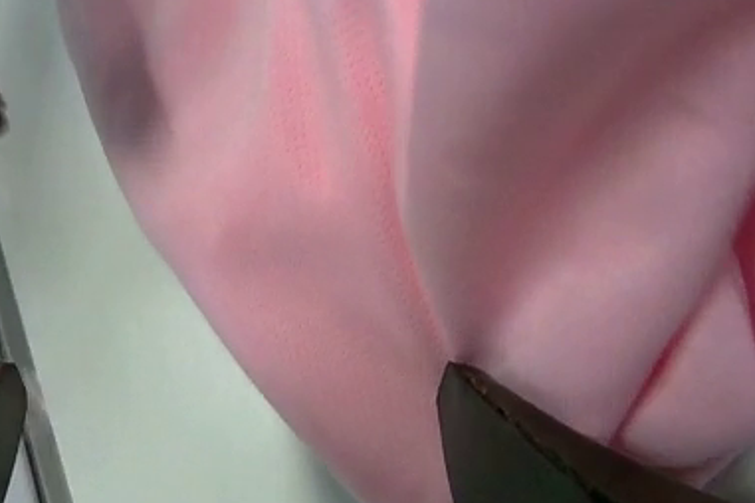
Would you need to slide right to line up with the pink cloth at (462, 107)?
yes
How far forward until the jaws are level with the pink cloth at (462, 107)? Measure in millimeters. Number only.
14
